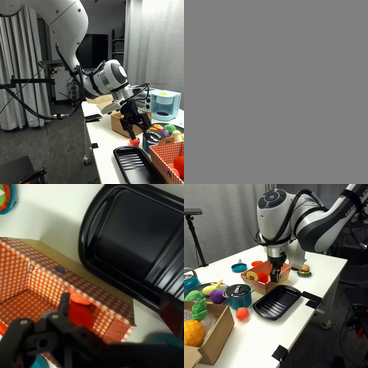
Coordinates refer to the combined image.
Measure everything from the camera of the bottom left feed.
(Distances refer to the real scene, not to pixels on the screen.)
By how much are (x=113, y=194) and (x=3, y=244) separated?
18.6 cm

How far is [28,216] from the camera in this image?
1.225 ft

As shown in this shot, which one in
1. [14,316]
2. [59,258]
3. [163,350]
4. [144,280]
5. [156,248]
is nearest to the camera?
[163,350]

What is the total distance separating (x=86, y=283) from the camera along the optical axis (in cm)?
28.9

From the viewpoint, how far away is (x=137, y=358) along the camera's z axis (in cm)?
8.7

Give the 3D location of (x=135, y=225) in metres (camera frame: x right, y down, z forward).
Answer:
(0.066, -0.076, 0.290)

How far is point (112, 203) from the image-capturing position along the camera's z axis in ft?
0.95

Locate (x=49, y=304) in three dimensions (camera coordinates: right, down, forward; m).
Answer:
(-0.100, 0.066, 0.429)

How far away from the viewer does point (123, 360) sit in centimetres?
7.8

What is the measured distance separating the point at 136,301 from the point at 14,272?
24.7 centimetres

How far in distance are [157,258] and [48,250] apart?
193 mm

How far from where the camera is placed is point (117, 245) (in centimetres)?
31.4

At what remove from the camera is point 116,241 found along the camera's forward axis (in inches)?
12.26

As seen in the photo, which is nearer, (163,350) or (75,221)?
(163,350)

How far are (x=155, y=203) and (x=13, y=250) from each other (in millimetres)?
220

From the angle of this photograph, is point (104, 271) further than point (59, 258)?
No

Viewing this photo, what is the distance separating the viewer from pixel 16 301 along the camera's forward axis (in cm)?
41.0

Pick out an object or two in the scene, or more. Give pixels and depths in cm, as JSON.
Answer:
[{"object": "checked box", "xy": [44, 281], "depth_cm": 40.7}, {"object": "tray", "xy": [152, 245], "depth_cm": 29.0}]
